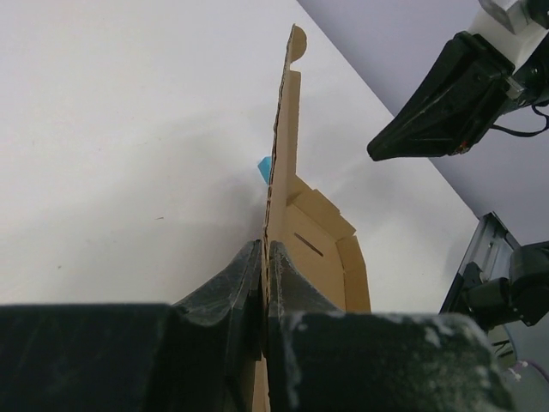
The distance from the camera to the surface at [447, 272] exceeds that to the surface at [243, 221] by 173 mm.
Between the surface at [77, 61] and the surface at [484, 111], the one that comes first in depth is the surface at [484, 111].
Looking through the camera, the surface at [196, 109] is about 417 mm away.
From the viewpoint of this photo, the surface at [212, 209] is 356 mm away.
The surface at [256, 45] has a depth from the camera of 569 mm.
